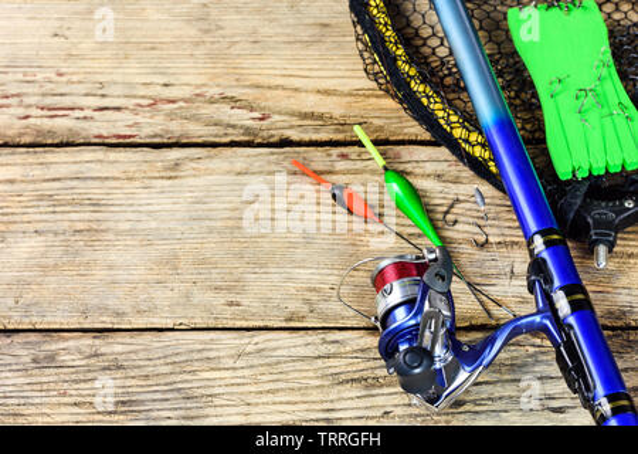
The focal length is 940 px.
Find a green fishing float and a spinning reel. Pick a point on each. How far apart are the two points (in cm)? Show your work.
Green fishing float: pixel (401, 192), depth ≈ 55.2 cm
Spinning reel: pixel (434, 329), depth ≈ 45.5 cm
Gap in the image plane ≈ 7.1 cm
Depth gap = 55.2 − 45.5 = 9.7 cm
Straight-line distance = √(gap in the image plane² + depth gap²) = √(7.1² + 9.7²) = 12.0 cm
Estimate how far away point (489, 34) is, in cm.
59.9
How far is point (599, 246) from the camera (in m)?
0.51
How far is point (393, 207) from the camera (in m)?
0.56
